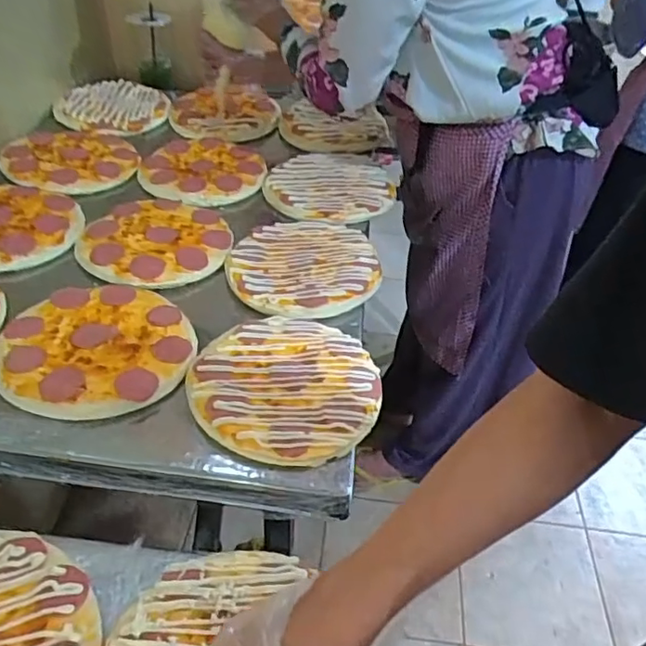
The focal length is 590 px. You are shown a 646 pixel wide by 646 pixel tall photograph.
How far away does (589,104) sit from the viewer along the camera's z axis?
0.863 meters

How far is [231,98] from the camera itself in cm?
114.3

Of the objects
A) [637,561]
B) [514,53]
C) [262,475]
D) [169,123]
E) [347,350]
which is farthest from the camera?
[637,561]

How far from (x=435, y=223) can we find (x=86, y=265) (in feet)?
1.809

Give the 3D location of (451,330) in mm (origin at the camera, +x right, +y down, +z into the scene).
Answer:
(235, 14, 1071)

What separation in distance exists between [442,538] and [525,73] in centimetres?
64.4

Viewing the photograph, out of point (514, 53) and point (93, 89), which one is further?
point (93, 89)

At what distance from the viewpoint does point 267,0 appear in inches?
37.93

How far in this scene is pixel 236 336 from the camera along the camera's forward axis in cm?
65.9

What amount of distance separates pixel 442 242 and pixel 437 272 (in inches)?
1.93

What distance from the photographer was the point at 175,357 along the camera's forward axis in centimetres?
62.2

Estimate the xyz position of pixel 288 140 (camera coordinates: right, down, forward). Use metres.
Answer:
(-0.065, -0.342, 1.097)

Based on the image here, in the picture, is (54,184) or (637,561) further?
(637,561)

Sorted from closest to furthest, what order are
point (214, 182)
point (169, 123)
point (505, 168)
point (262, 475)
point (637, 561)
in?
point (262, 475) → point (505, 168) → point (214, 182) → point (169, 123) → point (637, 561)

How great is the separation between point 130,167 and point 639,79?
1046mm

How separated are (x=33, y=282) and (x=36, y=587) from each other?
1.343 ft

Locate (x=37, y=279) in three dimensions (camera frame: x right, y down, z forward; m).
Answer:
(-0.369, -0.056, 0.757)

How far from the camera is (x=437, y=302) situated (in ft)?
3.269

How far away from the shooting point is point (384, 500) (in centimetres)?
139.8

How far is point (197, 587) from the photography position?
0.483 metres

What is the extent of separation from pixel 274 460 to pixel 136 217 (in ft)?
1.491

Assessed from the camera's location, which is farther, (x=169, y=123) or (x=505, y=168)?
(x=169, y=123)

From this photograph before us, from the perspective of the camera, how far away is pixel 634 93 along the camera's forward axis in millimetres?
1241
